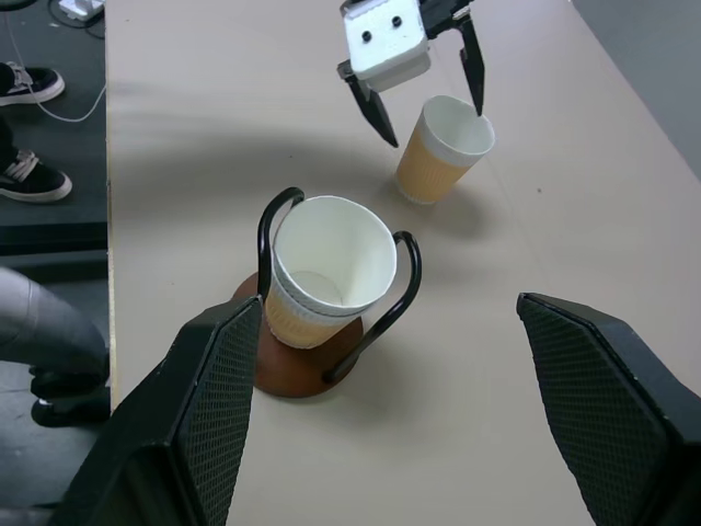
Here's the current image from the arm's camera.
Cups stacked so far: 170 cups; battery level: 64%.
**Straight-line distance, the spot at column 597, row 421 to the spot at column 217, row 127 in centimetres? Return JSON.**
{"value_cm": 40.4}

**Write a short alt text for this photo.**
Paper cups on a pale table, one sitting in a holder with dark curved arms and another beside a white and black gripper.

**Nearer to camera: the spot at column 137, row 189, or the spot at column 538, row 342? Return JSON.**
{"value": "spot at column 538, row 342"}

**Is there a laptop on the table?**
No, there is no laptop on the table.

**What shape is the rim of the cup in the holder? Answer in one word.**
Round

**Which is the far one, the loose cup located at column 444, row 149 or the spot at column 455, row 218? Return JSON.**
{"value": "spot at column 455, row 218"}

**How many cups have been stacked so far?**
So far, 170 cups have been stacked.

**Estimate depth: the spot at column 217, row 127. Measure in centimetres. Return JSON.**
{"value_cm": 40.8}

